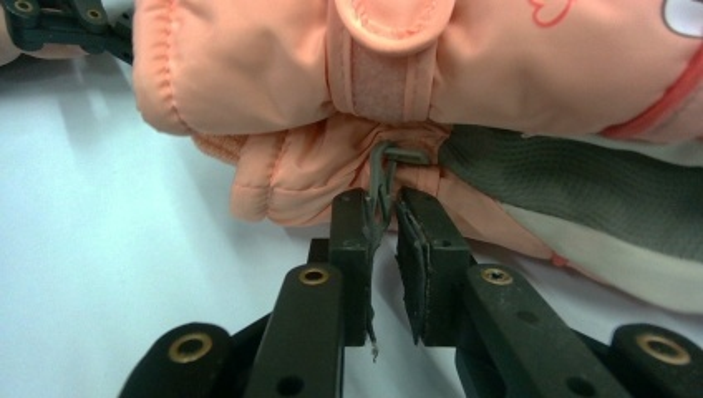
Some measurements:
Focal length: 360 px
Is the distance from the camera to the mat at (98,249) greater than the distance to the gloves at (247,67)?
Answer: yes
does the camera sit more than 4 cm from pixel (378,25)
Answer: yes
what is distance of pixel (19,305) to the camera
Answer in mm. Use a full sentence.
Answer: The z-distance from the camera to pixel (19,305) is 133 mm.
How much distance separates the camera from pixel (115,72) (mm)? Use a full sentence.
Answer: In this image, the depth of pixel (115,72) is roughly 207 mm.
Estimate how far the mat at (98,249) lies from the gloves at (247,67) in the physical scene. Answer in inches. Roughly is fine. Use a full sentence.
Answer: The gloves at (247,67) and the mat at (98,249) are 4 in apart.
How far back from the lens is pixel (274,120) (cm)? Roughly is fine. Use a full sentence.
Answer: The z-distance from the camera to pixel (274,120) is 8 cm.
